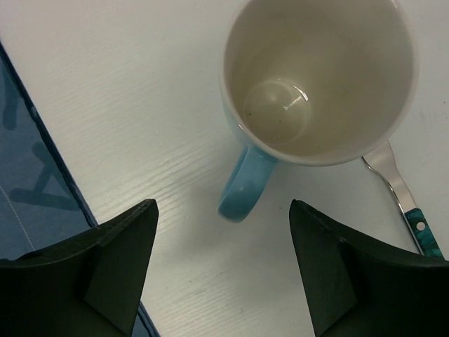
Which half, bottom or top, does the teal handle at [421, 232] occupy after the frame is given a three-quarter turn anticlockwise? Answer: bottom
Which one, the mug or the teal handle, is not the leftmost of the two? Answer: the teal handle
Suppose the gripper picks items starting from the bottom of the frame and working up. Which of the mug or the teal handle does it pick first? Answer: the teal handle
